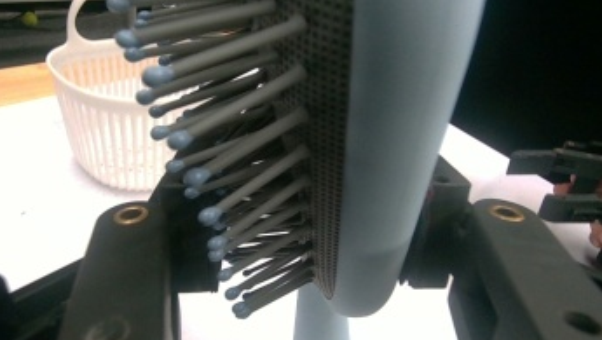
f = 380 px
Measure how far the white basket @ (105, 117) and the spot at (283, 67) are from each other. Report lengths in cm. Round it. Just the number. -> 22
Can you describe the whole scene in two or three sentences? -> A blue-grey hairbrush with dark, ball-tipped bristles fills the middle of the view, with black gripper parts on either side of it. Behind it on the left, a white slatted basket stands on a white tabletop. The background at the upper right is very dark.
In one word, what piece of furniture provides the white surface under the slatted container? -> Table
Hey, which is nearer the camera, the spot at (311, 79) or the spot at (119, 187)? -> spot at (311, 79)
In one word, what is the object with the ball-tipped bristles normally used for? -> Grooming
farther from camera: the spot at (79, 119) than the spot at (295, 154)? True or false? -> true
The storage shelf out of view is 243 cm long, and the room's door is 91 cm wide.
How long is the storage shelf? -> The storage shelf is 243 cm long.
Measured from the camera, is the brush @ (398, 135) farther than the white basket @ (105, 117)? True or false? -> false
